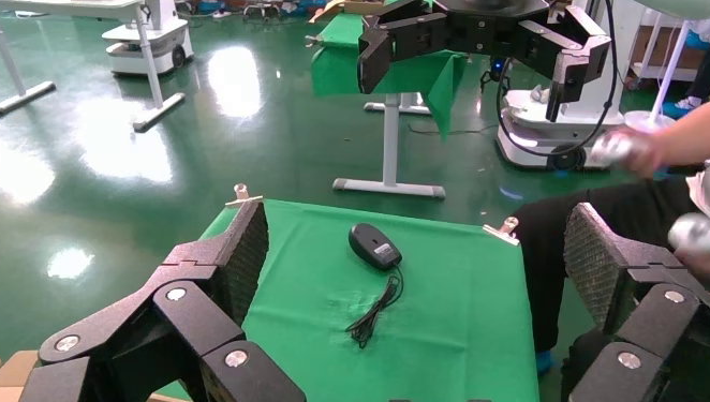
What depth does the camera see the spot at 333,85 at? Reply in plain English.
The distance between the lens and the spot at 333,85 is 1.96m.

i need the depth for the spot at 342,287
Reply in plain English.
The distance from the camera to the spot at 342,287 is 0.79m.

From the viewpoint of this shot, is the spot at 564,176 under 3m away?
Yes

Is the spot at 165,44 at a shallower depth than the spot at 78,198?
No

